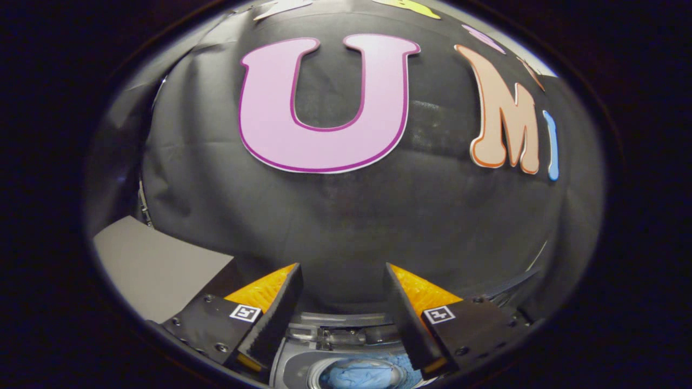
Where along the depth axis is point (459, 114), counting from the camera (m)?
approximately 0.198 meters
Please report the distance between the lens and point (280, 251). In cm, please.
approximately 27.9 centimeters
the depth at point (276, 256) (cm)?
approximately 28.3 centimeters
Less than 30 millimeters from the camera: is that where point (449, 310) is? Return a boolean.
false
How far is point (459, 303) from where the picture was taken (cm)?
approximately 6.8 centimeters
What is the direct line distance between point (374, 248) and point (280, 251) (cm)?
approximately 16.1 centimeters
